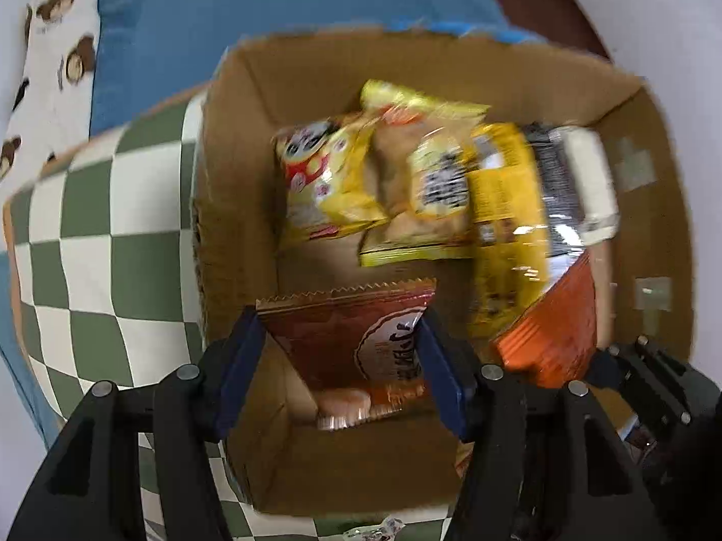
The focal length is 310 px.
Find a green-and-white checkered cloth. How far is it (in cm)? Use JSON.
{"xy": [102, 229], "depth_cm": 22.6}
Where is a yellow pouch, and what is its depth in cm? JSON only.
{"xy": [321, 156], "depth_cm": 17.8}
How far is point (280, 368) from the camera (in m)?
0.200
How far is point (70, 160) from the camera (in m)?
0.245
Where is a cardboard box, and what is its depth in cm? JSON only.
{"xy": [271, 83], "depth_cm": 16.9}
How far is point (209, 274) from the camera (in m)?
0.133
